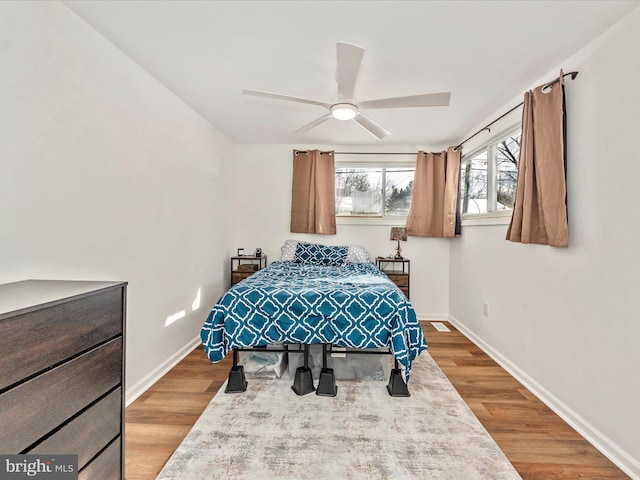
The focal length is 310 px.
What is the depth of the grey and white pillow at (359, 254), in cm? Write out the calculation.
Edges: (345, 259), (370, 259)
Physical span ≈ 30.6 cm
Apparent span = 370 − 345 = 25 px
Distance from the camera = focal length × physical span ÷ apparent span = 310 × 30.6 ÷ 25 = 379.4 cm
